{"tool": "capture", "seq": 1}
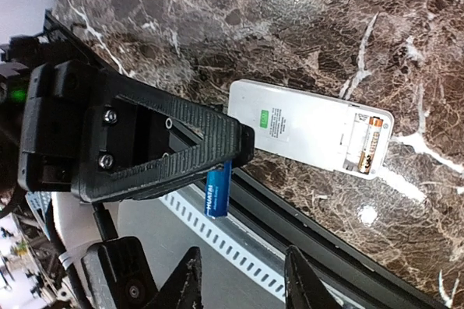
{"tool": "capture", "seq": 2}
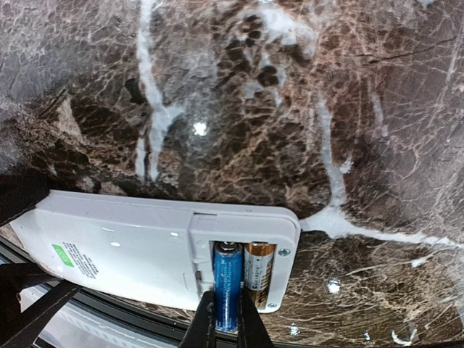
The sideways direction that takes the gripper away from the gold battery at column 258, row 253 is left.
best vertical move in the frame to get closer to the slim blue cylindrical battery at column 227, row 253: up
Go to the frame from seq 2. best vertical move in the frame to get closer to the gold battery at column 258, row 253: up
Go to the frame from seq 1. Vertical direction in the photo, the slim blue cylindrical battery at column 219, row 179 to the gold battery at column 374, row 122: up.
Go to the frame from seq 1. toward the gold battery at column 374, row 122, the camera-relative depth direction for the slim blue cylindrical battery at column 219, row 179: farther
